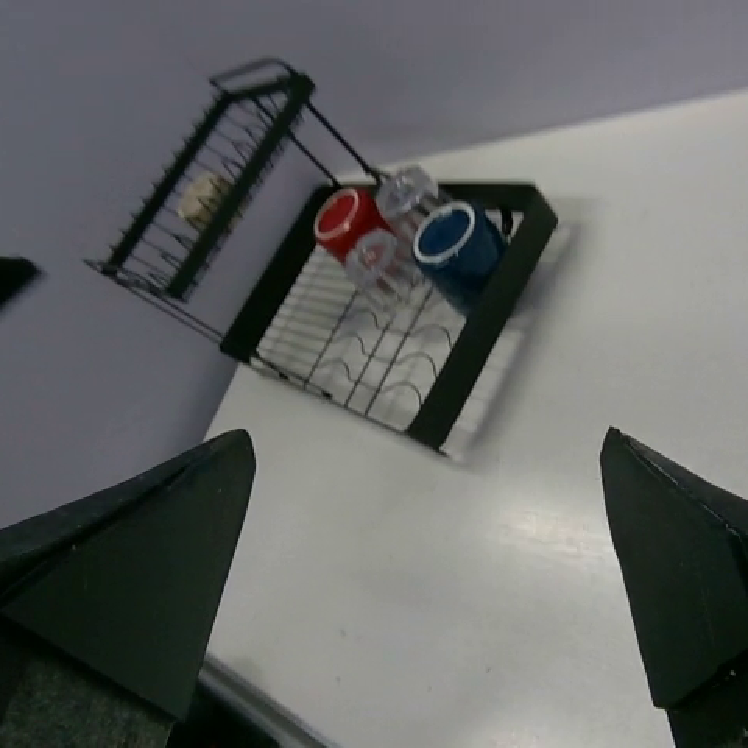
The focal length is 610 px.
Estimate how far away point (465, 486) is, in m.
0.577
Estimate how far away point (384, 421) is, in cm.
65.0
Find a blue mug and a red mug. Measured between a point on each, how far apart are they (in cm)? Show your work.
Blue mug: pixel (458, 245), depth ≈ 56.2 cm
Red mug: pixel (348, 217), depth ≈ 69.8 cm
Difference in the image plane ≈ 13.7 cm
Depth difference = 69.8 - 56.2 = 13.6 cm
Straight-line distance = √(difference in the image plane² + depth difference²) = √(13.7² + 13.6²) = 19.3 cm
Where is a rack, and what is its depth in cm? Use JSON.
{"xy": [404, 370], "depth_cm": 66.7}
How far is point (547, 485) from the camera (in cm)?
52.8
